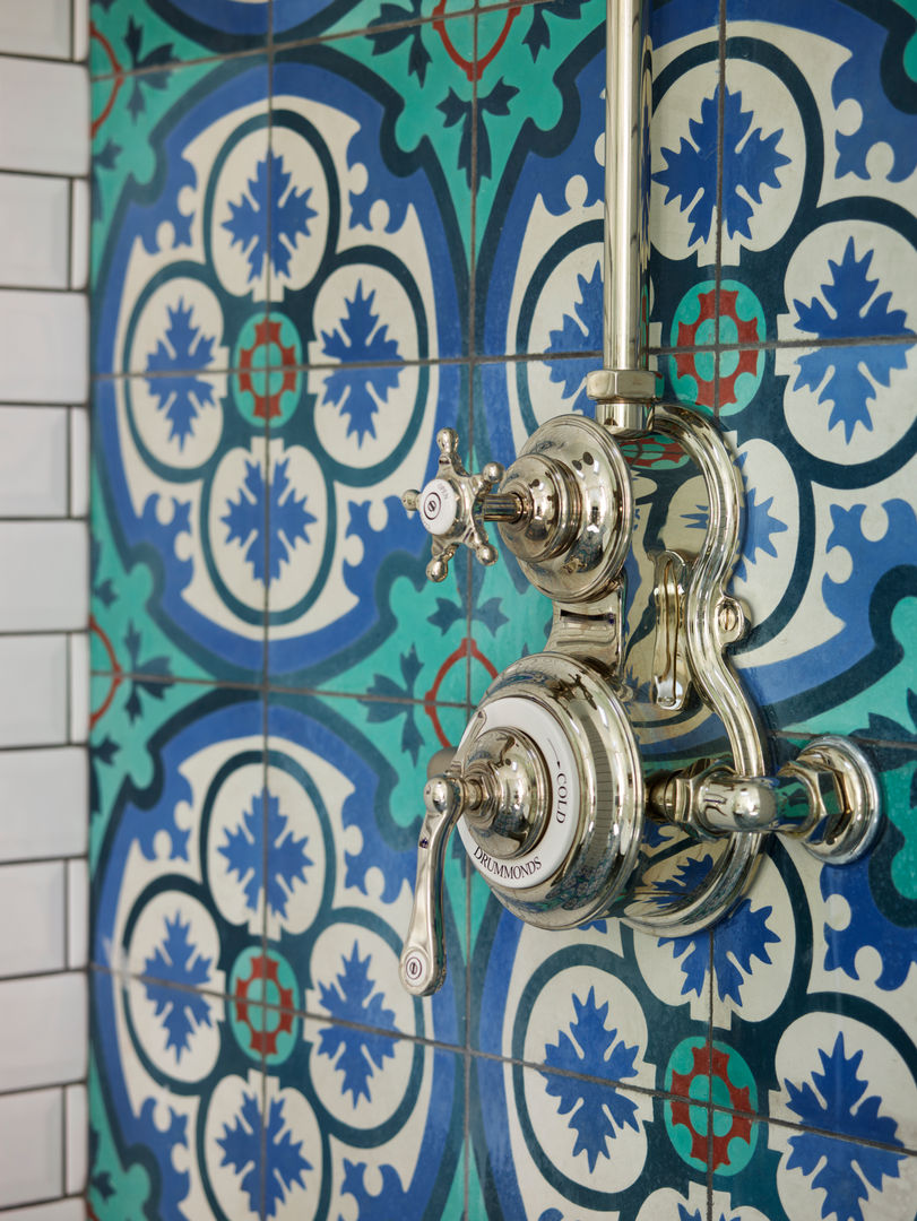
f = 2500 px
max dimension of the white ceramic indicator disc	0.10 metres
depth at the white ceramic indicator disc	1.30 metres
